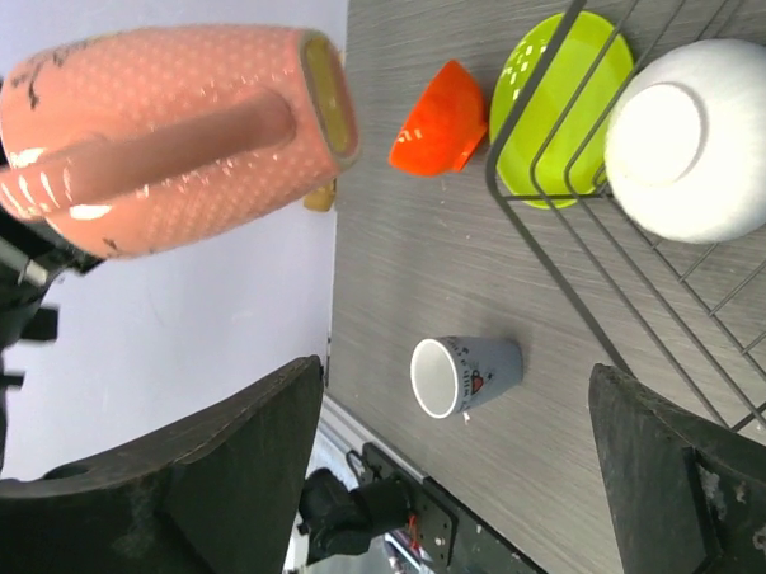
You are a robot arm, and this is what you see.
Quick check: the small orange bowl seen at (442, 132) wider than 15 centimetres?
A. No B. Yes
A. No
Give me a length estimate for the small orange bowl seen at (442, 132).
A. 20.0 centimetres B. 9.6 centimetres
B. 9.6 centimetres
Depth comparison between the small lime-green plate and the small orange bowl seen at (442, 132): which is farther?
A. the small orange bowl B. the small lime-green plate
A. the small orange bowl
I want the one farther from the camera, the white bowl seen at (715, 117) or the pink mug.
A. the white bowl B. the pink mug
A. the white bowl
